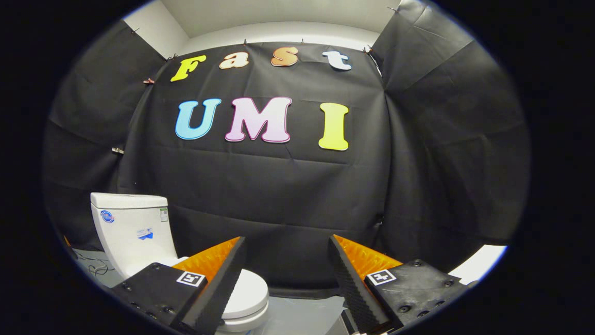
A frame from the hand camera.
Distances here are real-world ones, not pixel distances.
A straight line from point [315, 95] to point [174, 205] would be 1120 millimeters long.
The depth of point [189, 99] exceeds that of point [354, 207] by 192 millimeters.
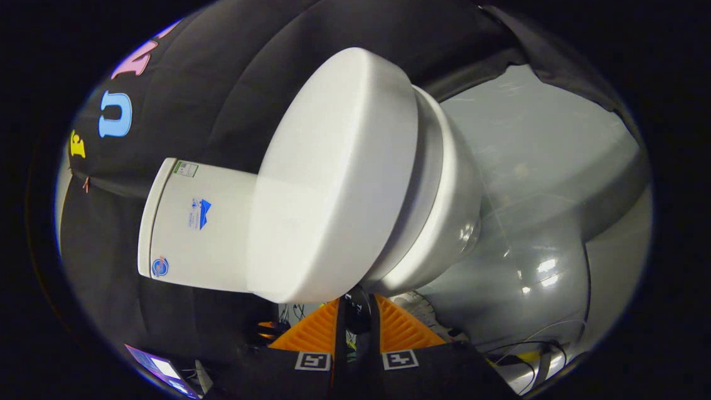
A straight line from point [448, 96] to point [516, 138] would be 242 millimeters long.
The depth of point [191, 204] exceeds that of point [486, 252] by 52 millimeters.
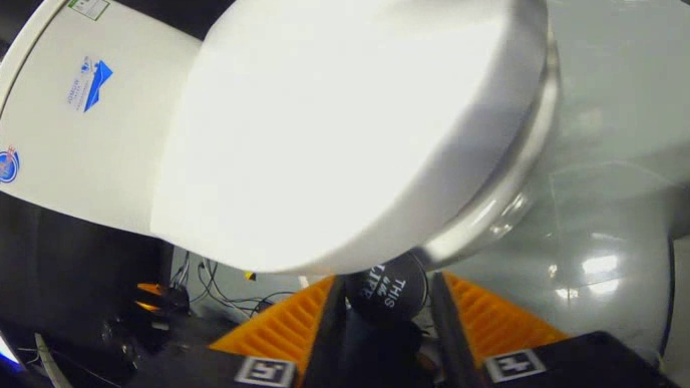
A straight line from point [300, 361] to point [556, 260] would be 365 millimeters long.
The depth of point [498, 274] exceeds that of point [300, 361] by 290 millimeters.
